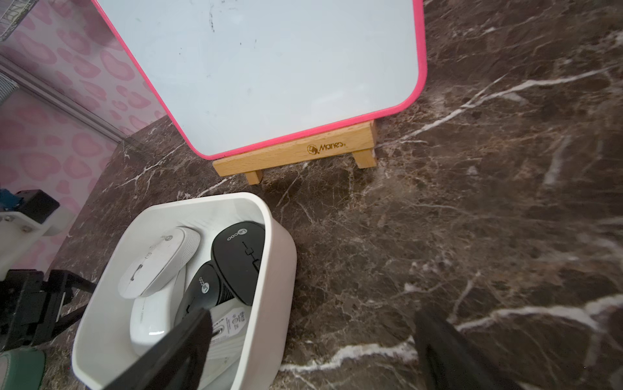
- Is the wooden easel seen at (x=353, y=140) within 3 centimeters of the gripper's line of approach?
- no
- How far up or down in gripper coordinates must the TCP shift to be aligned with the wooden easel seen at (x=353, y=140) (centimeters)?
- Shift 4.4 centimeters up.
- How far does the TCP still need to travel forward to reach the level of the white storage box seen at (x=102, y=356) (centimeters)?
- The white storage box seen at (x=102, y=356): 6.5 centimeters.
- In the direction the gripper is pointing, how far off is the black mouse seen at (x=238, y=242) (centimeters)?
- 10.9 centimeters or so.
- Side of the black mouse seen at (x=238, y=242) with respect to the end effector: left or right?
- Going by the photo, left.
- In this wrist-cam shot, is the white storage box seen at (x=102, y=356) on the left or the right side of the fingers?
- Going by the photo, left.
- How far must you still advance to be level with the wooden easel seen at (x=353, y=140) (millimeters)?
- About 125 millimeters, forward only.
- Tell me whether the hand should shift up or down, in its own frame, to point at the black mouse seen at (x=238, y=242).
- Move down.
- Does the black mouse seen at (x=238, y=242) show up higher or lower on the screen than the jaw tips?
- In the photo, the black mouse seen at (x=238, y=242) appears higher than the jaw tips.
